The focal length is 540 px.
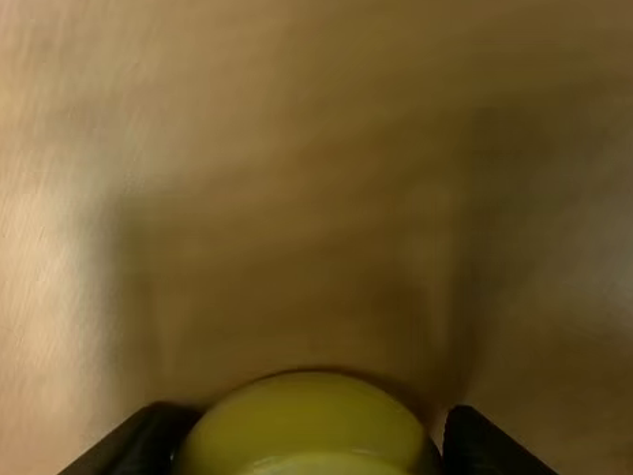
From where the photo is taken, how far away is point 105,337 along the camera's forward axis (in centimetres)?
8.5

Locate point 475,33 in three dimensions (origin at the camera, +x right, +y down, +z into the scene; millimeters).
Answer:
(23, -29, 77)

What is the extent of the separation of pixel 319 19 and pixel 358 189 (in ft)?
0.081

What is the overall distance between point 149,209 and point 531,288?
64 mm

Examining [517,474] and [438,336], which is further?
[438,336]

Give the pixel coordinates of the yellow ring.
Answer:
[304, 471]

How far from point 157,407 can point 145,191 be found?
0.125 feet

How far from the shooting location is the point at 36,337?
0.084 metres

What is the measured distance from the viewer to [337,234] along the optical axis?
84 mm

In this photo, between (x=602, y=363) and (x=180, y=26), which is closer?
(x=180, y=26)

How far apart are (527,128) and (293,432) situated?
0.058m

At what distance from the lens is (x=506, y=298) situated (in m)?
0.092

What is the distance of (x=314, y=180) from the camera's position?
8.1cm

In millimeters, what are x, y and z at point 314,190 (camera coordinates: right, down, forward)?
(0, -7, 82)

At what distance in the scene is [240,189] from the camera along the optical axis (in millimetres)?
80

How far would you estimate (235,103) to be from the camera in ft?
0.250

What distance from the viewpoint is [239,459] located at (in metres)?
0.074
